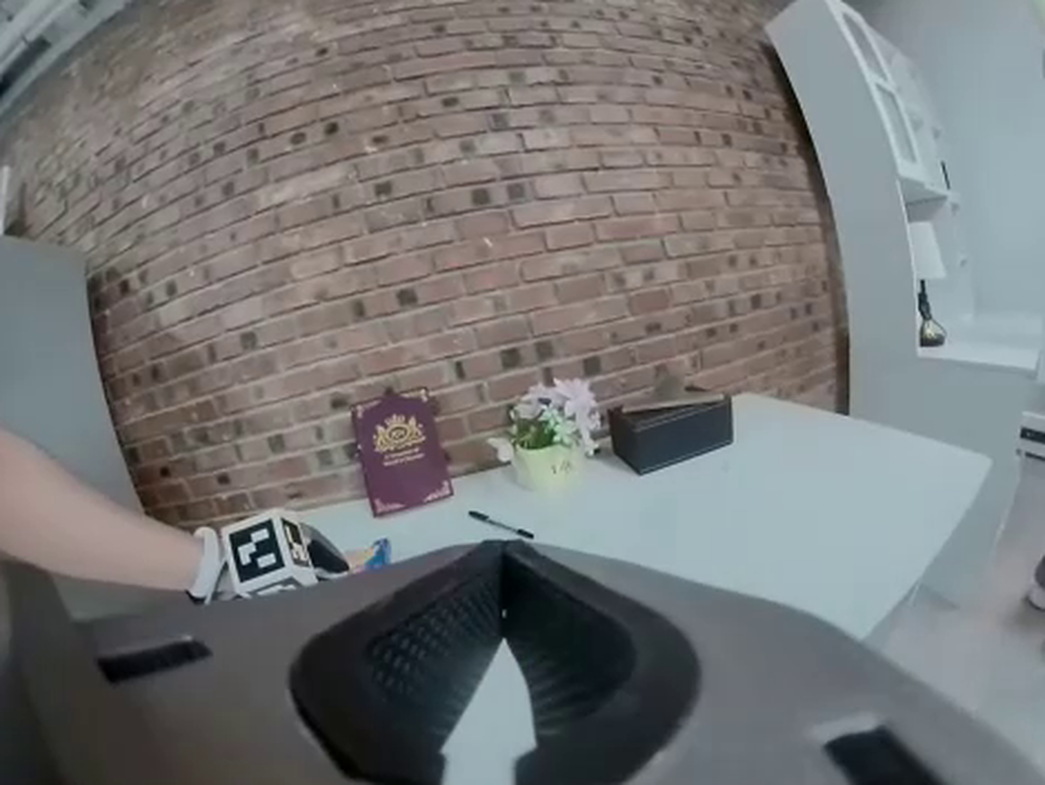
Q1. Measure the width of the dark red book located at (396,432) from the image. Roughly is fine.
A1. about 16 cm

